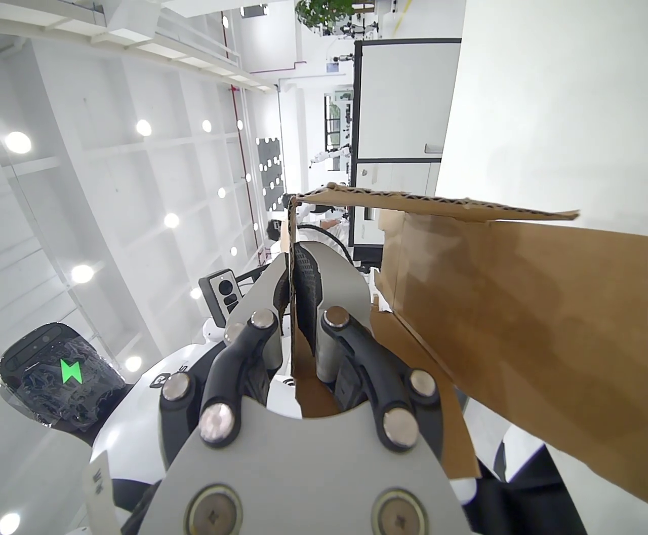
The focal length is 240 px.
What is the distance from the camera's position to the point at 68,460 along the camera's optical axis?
2723mm

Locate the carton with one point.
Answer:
(506, 314)

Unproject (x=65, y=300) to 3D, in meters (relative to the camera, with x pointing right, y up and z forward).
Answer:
(-3.217, -0.513, 3.022)

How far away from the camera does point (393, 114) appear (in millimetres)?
838

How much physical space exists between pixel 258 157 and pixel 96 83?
376.8 centimetres

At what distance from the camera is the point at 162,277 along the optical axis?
4114 mm

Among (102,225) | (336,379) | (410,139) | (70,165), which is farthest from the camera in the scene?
(102,225)

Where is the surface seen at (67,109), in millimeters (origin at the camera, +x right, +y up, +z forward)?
(-3063, 1886, 2801)

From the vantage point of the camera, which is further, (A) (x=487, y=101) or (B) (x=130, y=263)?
(B) (x=130, y=263)

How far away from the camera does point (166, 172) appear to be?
4259 millimetres

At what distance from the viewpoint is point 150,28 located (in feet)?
9.643

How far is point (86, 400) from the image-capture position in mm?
440

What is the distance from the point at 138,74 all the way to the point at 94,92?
2.978ft

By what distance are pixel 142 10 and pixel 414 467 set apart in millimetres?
4763

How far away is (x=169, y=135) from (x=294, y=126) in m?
2.986

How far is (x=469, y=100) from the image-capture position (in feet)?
1.493

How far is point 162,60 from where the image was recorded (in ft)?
12.869

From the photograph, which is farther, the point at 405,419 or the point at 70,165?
the point at 70,165
